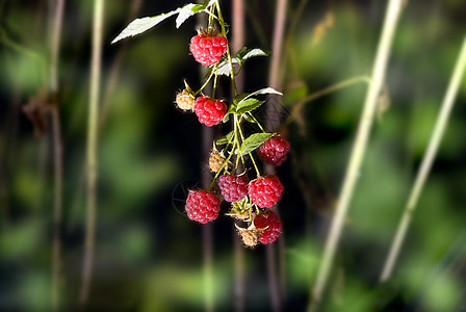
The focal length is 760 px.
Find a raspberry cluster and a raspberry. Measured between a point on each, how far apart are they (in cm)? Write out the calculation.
Raspberry cluster: at (234, 150), depth ≈ 36.1 cm
Raspberry: at (208, 47), depth ≈ 33.9 cm
Offset in the image plane ≈ 4.7 cm
Depth offset = 36.1 - 33.9 = 2.2 cm
Straight-line distance = √(offset in the image plane² + depth offset²) = √(4.7² + 2.2²) = 5.2 cm
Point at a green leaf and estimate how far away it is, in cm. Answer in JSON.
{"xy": [143, 25], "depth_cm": 35.1}
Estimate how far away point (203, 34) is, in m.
0.344
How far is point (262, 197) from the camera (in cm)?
36.1
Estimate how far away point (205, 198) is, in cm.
37.4
